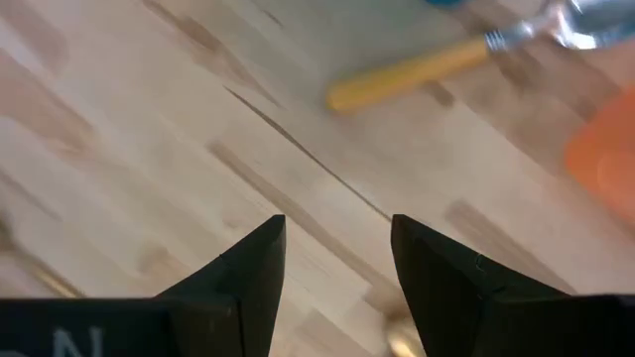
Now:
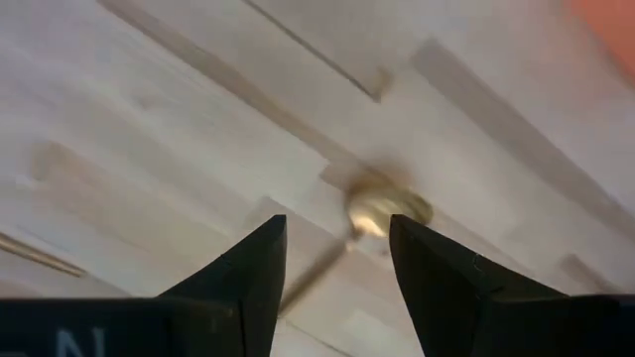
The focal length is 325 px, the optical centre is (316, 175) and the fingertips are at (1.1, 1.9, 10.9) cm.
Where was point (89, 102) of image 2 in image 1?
[192, 219]
